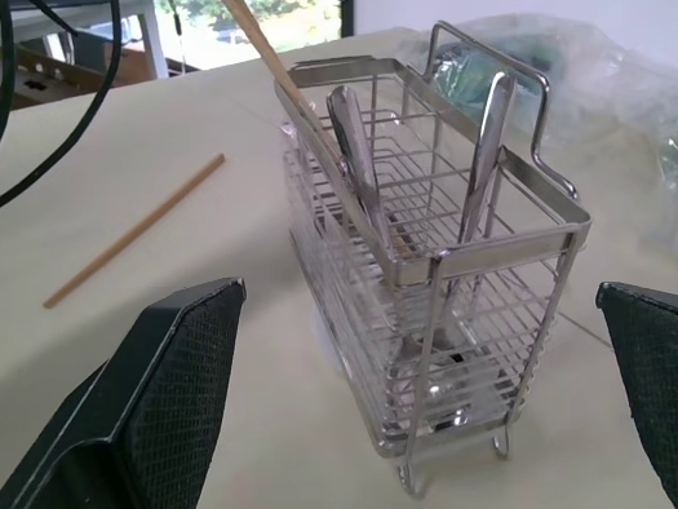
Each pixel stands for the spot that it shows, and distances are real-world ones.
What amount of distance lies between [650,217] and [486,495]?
29.5cm

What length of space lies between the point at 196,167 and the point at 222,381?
465 millimetres

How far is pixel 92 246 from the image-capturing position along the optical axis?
419 millimetres

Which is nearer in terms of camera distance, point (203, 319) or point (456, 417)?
point (203, 319)

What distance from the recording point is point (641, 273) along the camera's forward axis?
0.386 meters

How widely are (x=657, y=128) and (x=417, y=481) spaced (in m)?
0.380

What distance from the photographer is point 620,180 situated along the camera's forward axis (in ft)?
1.594

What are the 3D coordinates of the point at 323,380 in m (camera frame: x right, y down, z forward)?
(-0.009, 0.076, 0.308)

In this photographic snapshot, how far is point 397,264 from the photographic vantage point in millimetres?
172

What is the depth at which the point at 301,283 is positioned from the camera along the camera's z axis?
38.1 cm

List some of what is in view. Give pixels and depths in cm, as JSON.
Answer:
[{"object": "metal spoon", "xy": [493, 111], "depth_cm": 21.7}]

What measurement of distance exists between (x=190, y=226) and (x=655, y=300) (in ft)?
1.315

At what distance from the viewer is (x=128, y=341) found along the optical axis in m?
0.070

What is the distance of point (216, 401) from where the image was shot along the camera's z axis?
0.086 m

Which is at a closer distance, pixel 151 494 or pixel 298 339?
pixel 151 494

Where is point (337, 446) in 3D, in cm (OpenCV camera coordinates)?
(-0.1, 10.3, 27.1)

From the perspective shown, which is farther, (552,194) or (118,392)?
(552,194)

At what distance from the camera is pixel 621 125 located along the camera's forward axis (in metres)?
0.530
